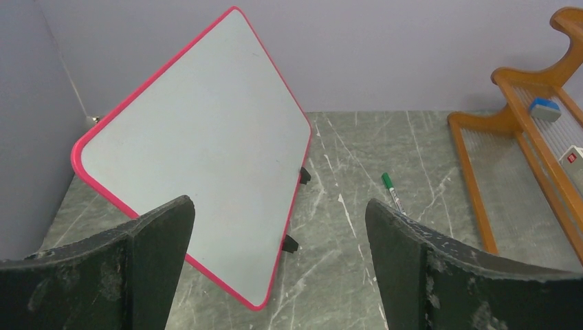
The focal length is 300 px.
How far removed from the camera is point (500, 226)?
571 mm

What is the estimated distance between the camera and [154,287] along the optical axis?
0.348ft

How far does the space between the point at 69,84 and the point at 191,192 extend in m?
0.482

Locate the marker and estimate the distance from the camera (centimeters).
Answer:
[390,189], 60.7 centimeters

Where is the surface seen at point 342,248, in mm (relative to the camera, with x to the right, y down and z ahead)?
(88, 139, 506)

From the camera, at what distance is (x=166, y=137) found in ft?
1.084

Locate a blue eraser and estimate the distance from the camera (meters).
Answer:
[546,104], 0.565 meters

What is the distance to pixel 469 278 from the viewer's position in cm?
6.2

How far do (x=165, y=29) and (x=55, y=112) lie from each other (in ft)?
0.857

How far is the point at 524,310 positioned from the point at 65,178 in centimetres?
70.4

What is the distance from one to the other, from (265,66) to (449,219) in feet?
1.514

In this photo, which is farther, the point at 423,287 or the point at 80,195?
the point at 80,195

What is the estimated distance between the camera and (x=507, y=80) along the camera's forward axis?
26.52 inches

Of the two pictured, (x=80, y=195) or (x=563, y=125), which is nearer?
(x=80, y=195)

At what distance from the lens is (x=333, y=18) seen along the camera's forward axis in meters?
0.613

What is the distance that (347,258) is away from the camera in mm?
493

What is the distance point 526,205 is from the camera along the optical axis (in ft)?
2.020

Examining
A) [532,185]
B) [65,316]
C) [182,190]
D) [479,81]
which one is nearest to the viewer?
[65,316]

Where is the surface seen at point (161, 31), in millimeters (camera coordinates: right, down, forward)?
(-257, -268, 584)
